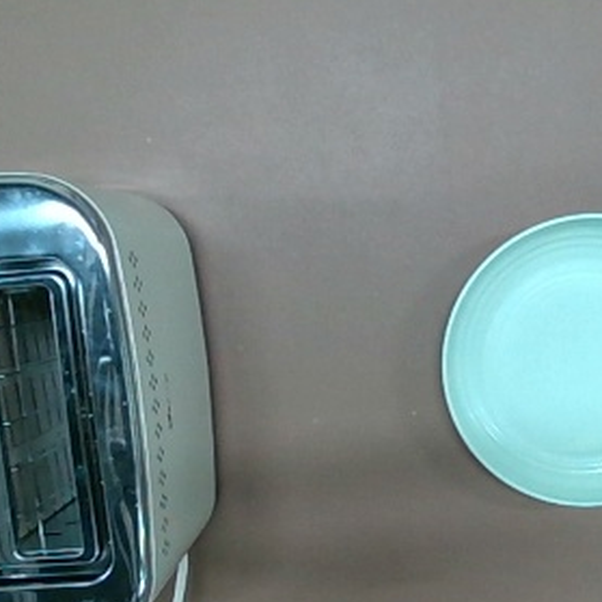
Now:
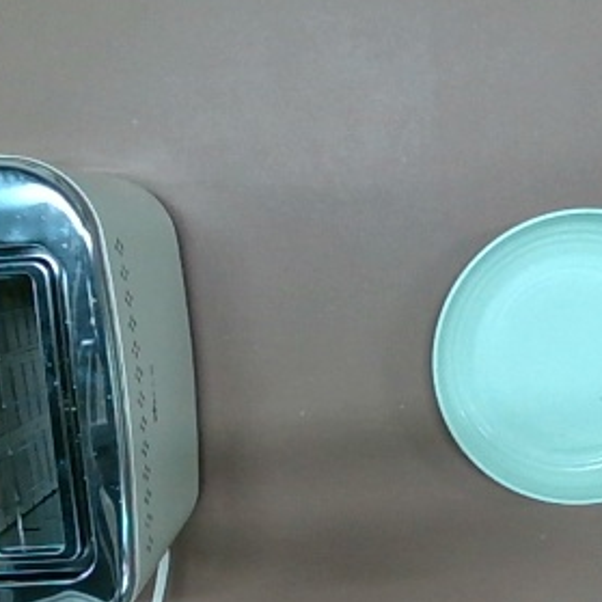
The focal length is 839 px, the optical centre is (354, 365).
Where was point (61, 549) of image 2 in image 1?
[80, 552]
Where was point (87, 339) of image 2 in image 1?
[103, 348]
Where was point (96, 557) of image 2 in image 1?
[113, 560]
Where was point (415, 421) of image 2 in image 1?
[426, 426]
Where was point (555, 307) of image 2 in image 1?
[563, 312]
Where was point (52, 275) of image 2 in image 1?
[69, 287]
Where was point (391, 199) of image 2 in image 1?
[399, 209]
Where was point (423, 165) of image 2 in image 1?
[430, 175]
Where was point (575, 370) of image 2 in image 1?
[583, 373]
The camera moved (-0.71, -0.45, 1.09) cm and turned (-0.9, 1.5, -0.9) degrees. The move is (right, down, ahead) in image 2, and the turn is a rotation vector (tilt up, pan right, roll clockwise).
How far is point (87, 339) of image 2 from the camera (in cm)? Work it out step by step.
In image 1: (103, 348)
Lens distortion: small
Corrected for the turn = (103, 348) rotated by (0.9, -1.5, 0.9) degrees = (79, 330)
Parallax in y = 330 − 339 = -9 px, too small to triangulate
Depth by eye ≈ 40.1 cm
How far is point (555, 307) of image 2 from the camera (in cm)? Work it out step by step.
In image 1: (563, 312)
Lens distortion: small
Corrected for the turn = (563, 312) rotated by (0.9, -1.5, 0.9) degrees = (541, 302)
Parallax in x = 541 − 555 = -14 px
Pixels from centre = 541 − 354 = 187 px
Depth = (focal length × move right − pixels from centre × move ahead) / parallax = (839 × (-0.71) − 187 × 1.09) / (-14) = (-595.69 − 203.83) / (-14) = -799.52 / (-14) = 57.1 cm
